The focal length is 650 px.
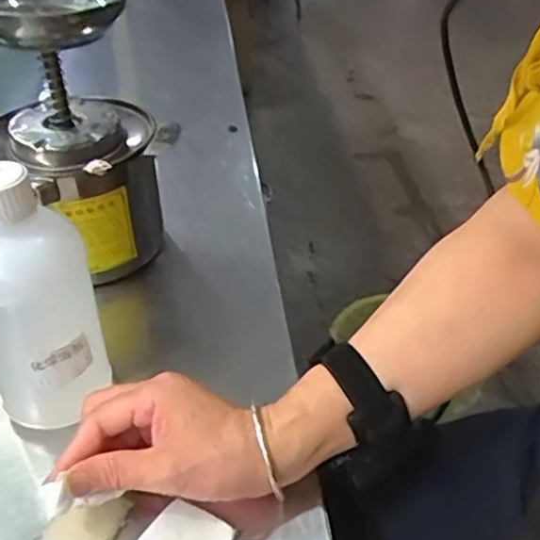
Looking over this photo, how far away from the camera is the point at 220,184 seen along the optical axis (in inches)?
48.45

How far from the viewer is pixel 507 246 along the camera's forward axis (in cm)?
37.8

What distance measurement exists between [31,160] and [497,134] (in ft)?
1.153

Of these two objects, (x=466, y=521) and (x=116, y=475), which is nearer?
(x=116, y=475)

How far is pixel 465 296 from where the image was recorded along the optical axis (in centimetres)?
37.5

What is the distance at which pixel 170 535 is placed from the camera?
372 millimetres

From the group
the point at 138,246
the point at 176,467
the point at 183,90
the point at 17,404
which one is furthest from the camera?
the point at 183,90

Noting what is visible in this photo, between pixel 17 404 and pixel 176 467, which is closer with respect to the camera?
pixel 176 467

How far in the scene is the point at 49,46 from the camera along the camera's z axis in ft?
1.518

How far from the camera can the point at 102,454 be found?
36.0 cm

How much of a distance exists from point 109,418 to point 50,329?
6.4 centimetres

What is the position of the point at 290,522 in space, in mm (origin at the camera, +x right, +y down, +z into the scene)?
(12, 151, 387)

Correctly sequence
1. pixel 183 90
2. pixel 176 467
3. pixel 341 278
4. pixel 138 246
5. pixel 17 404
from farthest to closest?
pixel 341 278 > pixel 183 90 > pixel 138 246 > pixel 17 404 > pixel 176 467

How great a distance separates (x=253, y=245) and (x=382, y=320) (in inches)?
37.99

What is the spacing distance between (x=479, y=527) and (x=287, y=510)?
0.124 m

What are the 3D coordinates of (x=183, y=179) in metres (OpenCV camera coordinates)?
(-0.152, -0.158, 1.149)

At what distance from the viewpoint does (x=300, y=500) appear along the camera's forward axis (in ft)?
1.301

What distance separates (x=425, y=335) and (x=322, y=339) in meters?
1.323

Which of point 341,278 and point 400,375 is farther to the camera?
point 341,278

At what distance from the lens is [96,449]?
0.365 metres

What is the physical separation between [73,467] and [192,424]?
0.227 feet

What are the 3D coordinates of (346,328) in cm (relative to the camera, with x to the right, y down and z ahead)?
(14.8, 11.4, 127.0)

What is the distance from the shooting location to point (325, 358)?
1.303 ft
